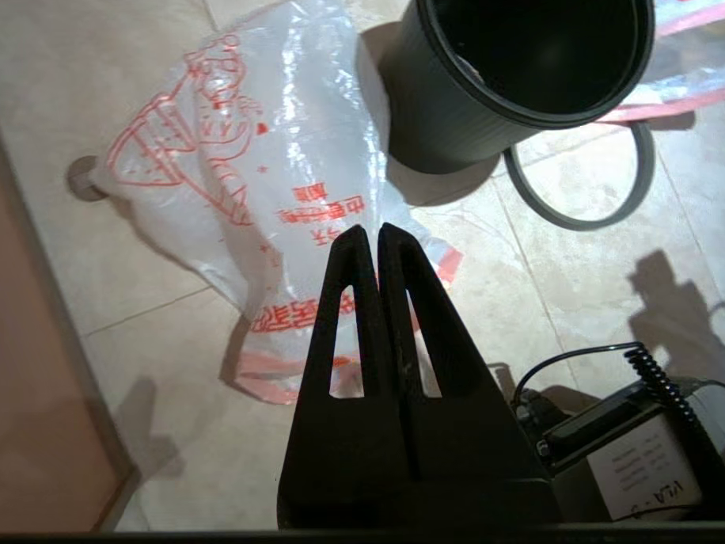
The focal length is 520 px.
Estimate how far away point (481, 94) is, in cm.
47.4
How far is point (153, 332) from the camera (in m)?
0.650
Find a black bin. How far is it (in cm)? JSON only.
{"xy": [514, 58], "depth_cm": 70.9}
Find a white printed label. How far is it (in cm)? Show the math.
Pixel: (641, 469)
Edges: (624, 434), (657, 507)
Span in the image = √((657 − 624)² + (507 − 434)²) = 80 px
Real span ≈ 7.8 cm
Depth = focal length × real span ÷ span in the image = 520 × 7.8 ÷ 80 = 50.7 cm
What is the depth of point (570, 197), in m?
0.800
